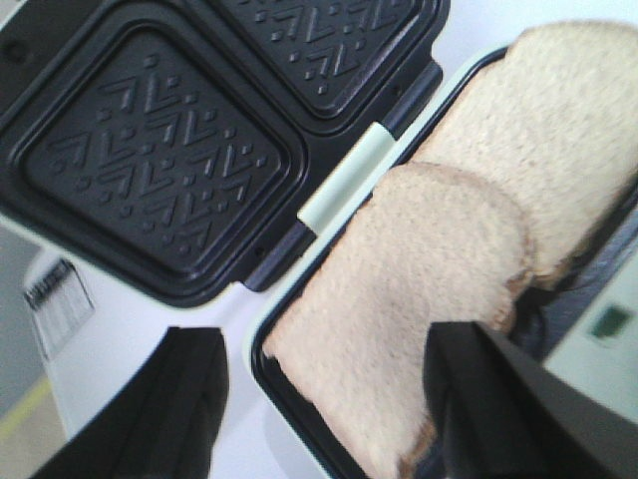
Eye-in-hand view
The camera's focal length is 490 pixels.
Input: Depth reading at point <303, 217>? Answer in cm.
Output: The scene depth at point <303, 217> is 29.9cm.
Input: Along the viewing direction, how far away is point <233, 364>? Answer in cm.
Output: The scene depth at point <233, 364> is 37.3cm.
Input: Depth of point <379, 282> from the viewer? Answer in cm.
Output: Point <379, 282> sits 24.4cm from the camera.
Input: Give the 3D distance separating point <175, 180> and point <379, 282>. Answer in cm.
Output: Point <175, 180> and point <379, 282> sit about 11.9cm from each other.
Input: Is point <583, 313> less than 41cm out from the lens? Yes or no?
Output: Yes.
